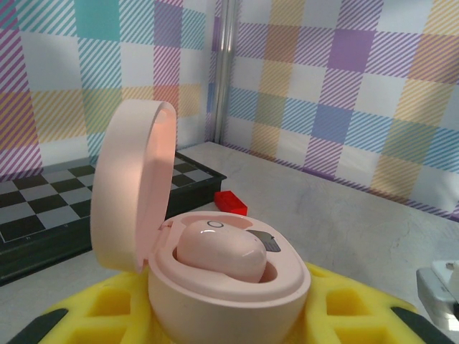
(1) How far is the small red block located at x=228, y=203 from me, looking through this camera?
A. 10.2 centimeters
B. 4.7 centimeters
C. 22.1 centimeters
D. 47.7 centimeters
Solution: D
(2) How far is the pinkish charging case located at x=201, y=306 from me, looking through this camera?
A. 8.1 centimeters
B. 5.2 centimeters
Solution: B
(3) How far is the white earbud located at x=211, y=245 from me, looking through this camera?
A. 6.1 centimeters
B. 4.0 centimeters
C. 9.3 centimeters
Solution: A
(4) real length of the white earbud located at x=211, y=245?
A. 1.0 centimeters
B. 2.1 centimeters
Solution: B
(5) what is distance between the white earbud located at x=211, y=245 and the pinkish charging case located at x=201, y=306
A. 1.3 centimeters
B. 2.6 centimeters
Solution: A
